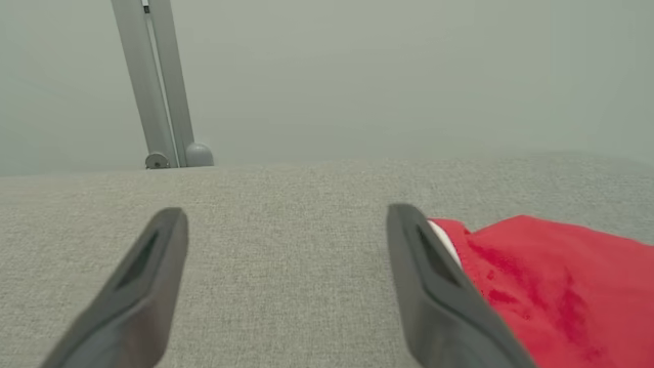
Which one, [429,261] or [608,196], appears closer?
[429,261]

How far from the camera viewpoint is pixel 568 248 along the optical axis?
275mm

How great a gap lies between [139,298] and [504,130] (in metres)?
0.75

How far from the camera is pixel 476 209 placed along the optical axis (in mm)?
368

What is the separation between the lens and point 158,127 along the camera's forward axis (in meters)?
0.73

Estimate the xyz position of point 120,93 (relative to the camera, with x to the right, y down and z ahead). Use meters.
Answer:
(-0.297, -0.130, 0.698)

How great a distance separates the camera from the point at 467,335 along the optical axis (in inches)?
3.19

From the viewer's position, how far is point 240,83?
2.341ft

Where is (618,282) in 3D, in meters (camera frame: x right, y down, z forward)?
(0.135, 0.046, 0.250)

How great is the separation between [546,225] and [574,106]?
1.723 ft

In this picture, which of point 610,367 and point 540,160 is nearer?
point 610,367

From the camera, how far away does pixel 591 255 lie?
0.888 ft

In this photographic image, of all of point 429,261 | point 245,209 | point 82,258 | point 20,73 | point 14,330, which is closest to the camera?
point 429,261

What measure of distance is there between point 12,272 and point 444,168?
0.33 metres

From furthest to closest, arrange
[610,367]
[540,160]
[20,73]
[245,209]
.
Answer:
[20,73] > [540,160] > [245,209] > [610,367]

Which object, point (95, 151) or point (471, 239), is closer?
point (471, 239)

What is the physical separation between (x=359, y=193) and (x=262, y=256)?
104 millimetres

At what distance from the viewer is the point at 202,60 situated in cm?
69.3

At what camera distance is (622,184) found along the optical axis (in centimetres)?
41.3

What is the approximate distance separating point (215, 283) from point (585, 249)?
0.20 meters

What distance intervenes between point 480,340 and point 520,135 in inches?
29.33

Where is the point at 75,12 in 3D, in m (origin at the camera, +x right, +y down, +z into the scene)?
(-0.335, -0.229, 0.637)

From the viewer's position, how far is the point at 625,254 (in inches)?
10.83
